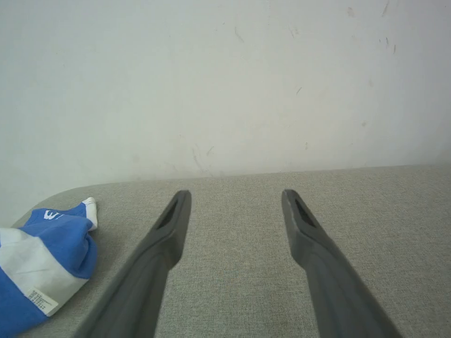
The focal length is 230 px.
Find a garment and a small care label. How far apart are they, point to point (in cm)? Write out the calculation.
Garment: at (17, 272), depth ≈ 19.9 cm
Small care label: at (40, 299), depth ≈ 19.8 cm
Difference in the image plane ≈ 3.3 cm
Depth difference = 19.9 − 19.8 = 0.1 cm
Total distance = √(difference in the image plane² + depth difference²) = √(3.3² + 0.1²) = 3.3 cm
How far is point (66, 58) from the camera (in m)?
0.408
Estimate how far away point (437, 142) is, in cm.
56.0
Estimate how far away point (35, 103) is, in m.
0.450
